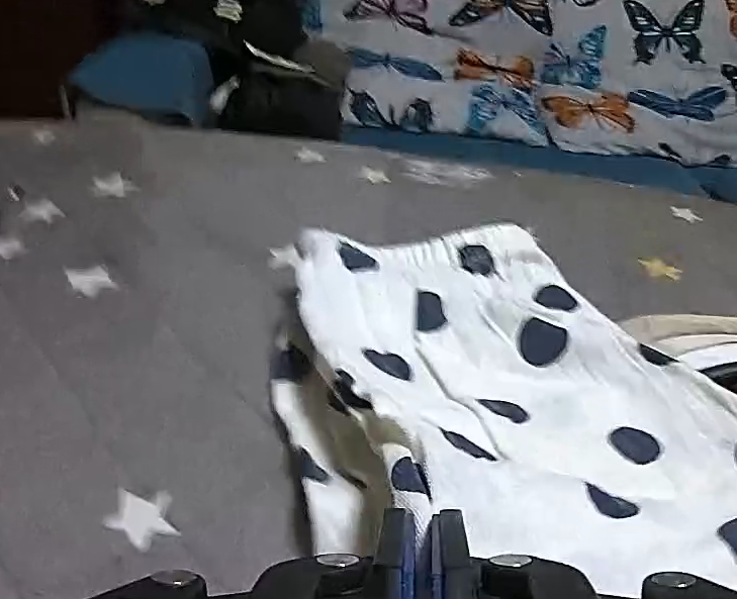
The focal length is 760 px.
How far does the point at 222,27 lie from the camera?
147.0 centimetres

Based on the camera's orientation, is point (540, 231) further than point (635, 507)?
Yes

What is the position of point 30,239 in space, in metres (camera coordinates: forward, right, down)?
(0.383, -0.184, -0.034)

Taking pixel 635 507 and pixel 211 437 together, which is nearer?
pixel 635 507

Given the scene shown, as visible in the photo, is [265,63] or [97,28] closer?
[265,63]

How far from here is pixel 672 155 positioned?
1731 mm

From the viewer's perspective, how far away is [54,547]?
210 millimetres

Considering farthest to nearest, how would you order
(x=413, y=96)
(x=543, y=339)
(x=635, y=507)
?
(x=413, y=96)
(x=543, y=339)
(x=635, y=507)

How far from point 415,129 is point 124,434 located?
4.765ft

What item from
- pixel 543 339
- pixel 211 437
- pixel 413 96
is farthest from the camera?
pixel 413 96

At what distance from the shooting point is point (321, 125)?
1491 millimetres

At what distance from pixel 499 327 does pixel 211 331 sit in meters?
0.122

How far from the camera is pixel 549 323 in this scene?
30.5 centimetres

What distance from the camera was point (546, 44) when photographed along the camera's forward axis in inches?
69.02

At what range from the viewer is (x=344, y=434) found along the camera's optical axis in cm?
25.3

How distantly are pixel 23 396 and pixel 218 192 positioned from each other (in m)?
0.214

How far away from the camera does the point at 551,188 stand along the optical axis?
0.515 metres

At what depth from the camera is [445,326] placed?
0.311 m

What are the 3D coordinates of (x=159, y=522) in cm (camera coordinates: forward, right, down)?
(22.5, -6.7, 6.9)

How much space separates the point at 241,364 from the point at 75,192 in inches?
8.36

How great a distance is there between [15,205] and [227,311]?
182 millimetres

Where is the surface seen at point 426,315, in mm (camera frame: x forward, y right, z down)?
(315, 24, 7)

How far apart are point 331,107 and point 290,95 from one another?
96 mm
